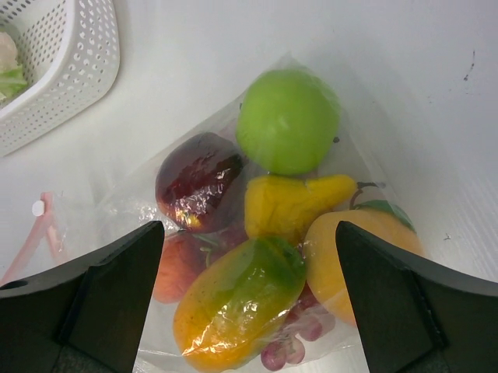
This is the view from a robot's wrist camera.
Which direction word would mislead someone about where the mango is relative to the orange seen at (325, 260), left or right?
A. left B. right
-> B. right
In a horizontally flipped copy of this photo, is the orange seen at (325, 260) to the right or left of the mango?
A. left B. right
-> A. left
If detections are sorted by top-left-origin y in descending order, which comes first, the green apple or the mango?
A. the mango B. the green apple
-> A. the mango
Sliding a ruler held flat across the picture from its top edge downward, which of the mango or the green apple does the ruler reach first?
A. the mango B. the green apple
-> B. the green apple
